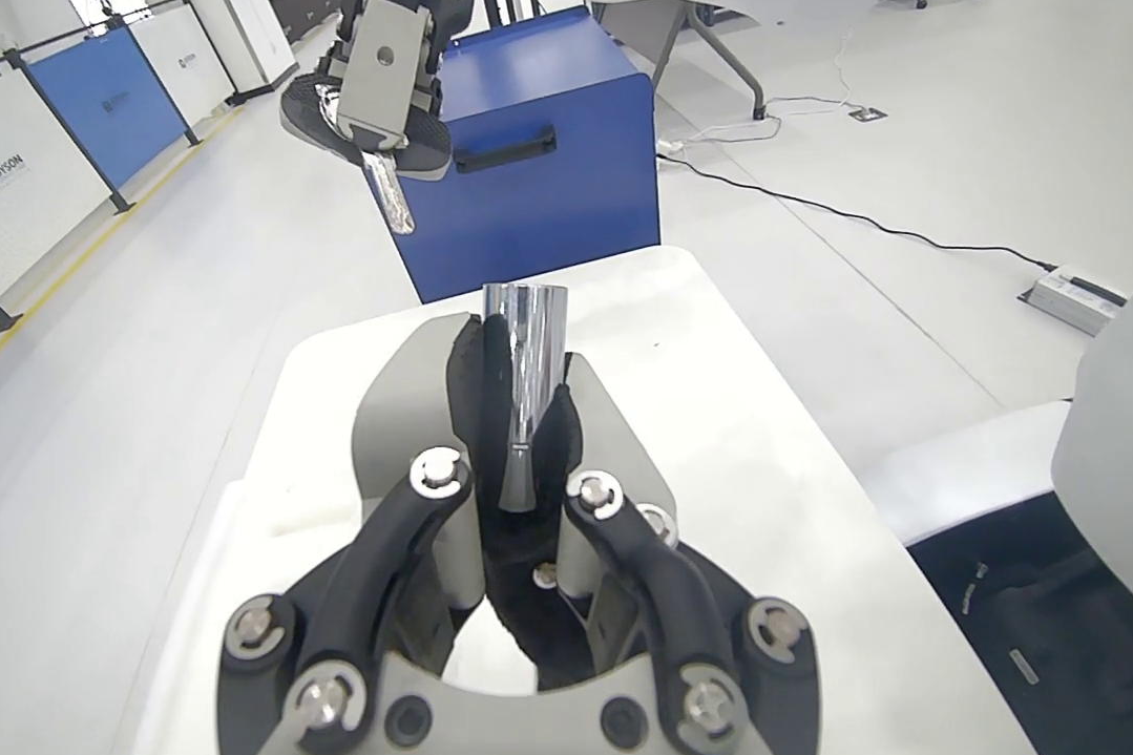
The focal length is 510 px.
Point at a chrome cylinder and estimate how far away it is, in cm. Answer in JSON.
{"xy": [536, 311], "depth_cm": 11.6}
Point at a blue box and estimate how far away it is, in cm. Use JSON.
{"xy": [549, 180], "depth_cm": 71.3}
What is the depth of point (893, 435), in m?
1.084
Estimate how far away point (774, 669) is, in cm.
6.8
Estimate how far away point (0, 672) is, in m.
1.132
